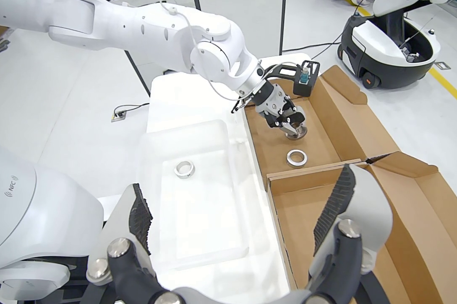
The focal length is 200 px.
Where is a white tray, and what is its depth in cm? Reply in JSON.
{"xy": [198, 219], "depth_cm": 44.6}
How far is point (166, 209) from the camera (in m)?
0.464
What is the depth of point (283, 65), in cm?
40.1
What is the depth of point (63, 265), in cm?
41.9
